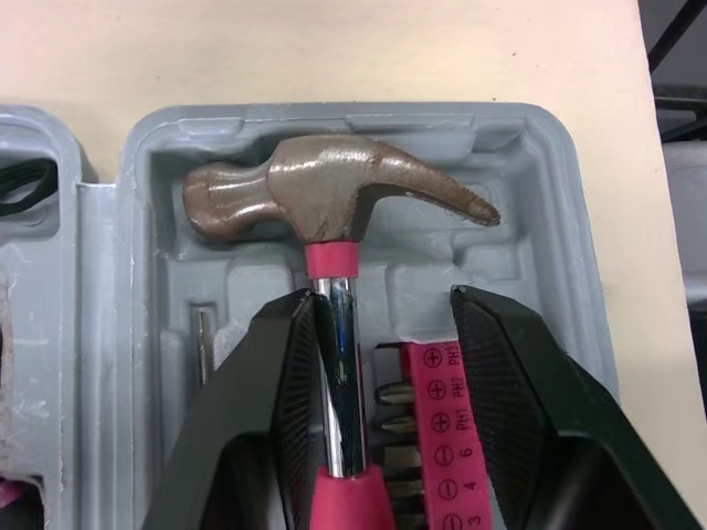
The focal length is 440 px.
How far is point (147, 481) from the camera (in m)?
0.09
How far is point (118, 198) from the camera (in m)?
0.10
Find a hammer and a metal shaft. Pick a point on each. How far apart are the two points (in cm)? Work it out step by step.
Hammer: pixel (320, 182), depth ≈ 9.5 cm
Metal shaft: pixel (345, 419), depth ≈ 9.5 cm
Difference in the image plane ≈ 5.2 cm
Depth difference = 9.5 − 9.5 = 0.0 cm
Total distance = √(difference in the image plane² + depth difference²) = √(5.2² + 0.0²) = 5.2 cm
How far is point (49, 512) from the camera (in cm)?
8.8
